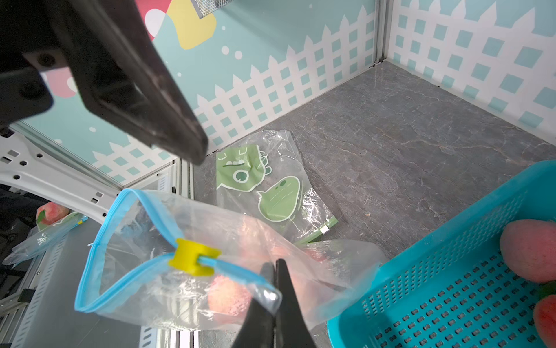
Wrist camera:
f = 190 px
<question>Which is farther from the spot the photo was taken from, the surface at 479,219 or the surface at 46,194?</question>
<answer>The surface at 46,194.</answer>
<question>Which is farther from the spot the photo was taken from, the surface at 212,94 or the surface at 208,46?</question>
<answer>The surface at 212,94.</answer>
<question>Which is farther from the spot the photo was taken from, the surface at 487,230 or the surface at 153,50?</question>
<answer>The surface at 487,230.</answer>
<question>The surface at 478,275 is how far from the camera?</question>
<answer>27.8 centimetres.</answer>
